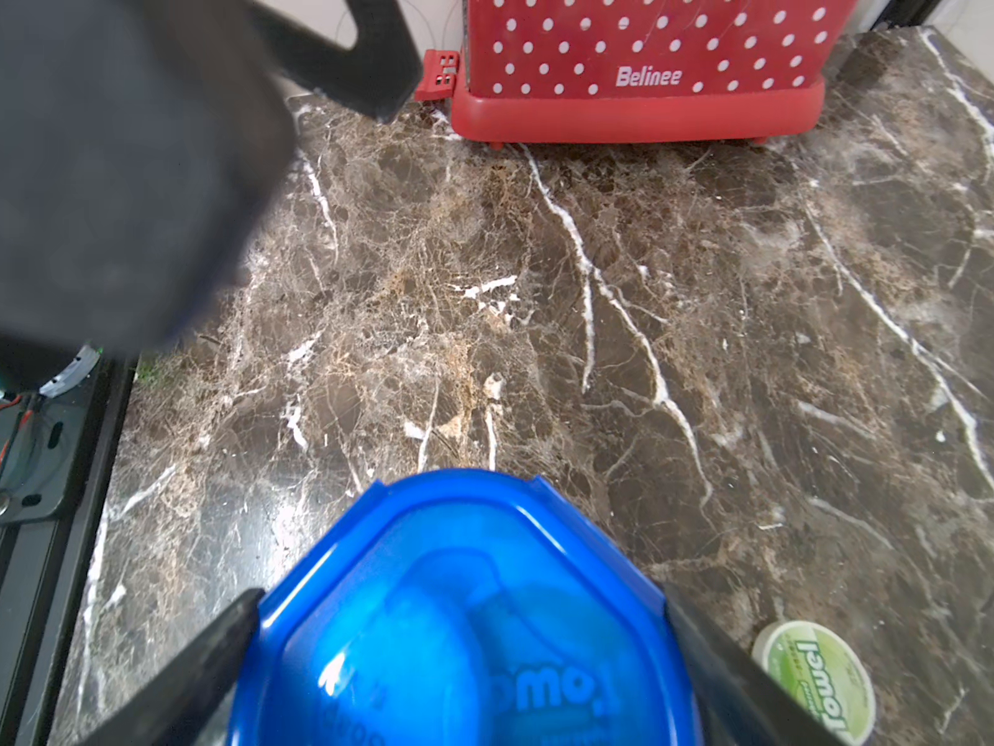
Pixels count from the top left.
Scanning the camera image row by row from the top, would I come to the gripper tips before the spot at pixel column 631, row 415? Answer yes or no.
no
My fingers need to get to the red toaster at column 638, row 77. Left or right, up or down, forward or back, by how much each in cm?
12.1 cm to the right; 12.8 cm up; 28.1 cm forward
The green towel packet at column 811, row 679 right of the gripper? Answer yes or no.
yes
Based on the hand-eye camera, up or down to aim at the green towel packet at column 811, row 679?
down
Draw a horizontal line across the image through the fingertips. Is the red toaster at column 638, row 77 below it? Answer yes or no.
no
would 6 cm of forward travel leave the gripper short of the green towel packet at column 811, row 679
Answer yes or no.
no
